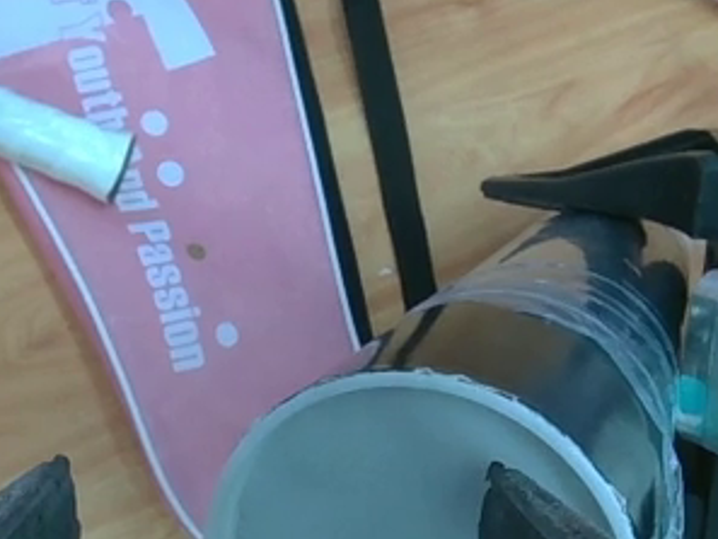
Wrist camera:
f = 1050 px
point (x=574, y=54) camera distance: 59.4 centimeters
lens-to-point (x=83, y=240) distance: 42.8 centimeters
camera range to point (x=342, y=262): 47.6 centimeters
distance point (x=342, y=262) to point (x=475, y=250): 8.1 centimeters
camera range to point (x=397, y=235): 50.6 centimeters
point (x=574, y=54) / point (x=397, y=235) distance: 16.6 centimeters
point (x=446, y=85) distance from viewpoint: 55.1 centimeters
